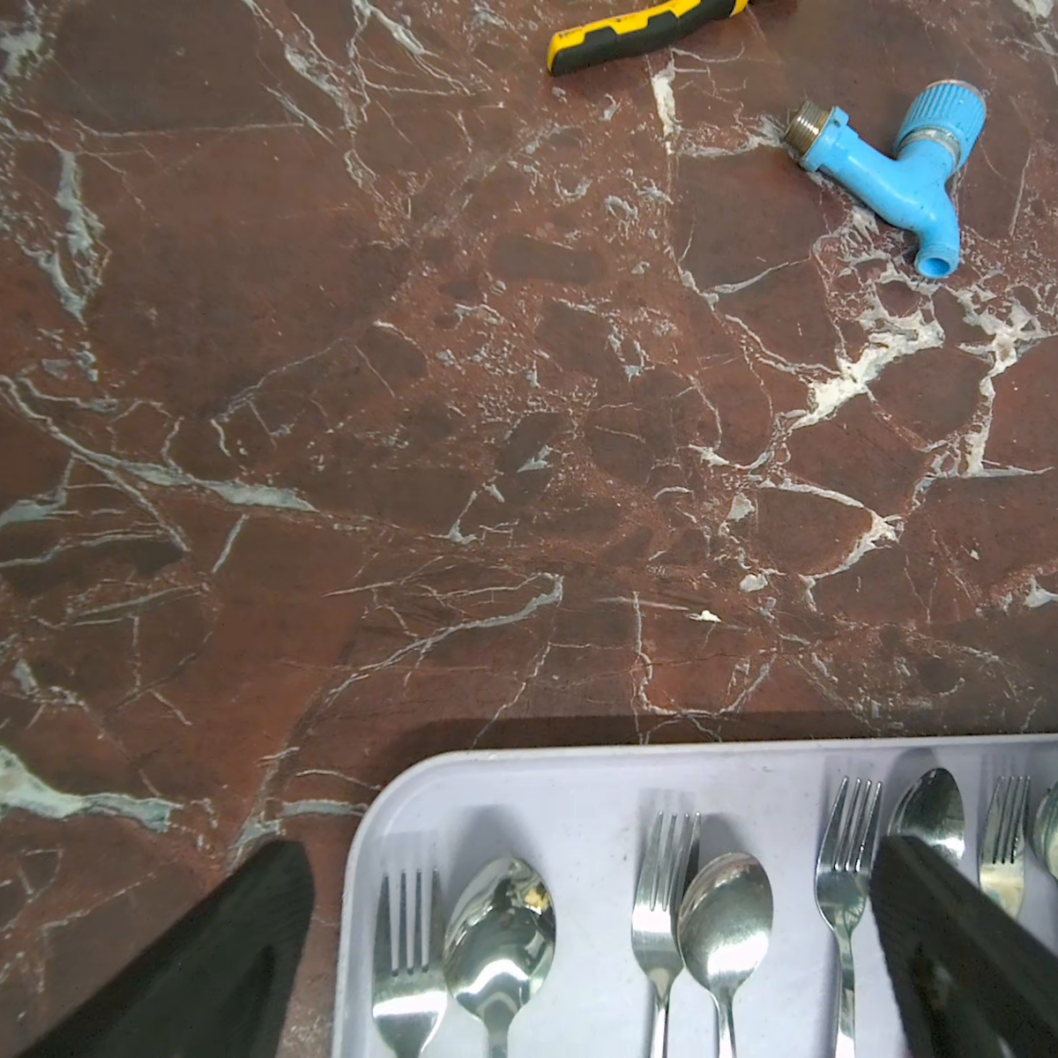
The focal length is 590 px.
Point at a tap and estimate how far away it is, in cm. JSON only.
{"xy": [900, 185], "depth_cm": 30.1}
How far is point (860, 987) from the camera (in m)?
0.231
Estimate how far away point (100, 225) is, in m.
0.227
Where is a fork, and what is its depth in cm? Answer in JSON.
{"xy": [412, 997], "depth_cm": 19.3}
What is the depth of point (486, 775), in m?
0.215
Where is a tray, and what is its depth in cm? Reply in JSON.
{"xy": [553, 806], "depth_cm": 21.8}
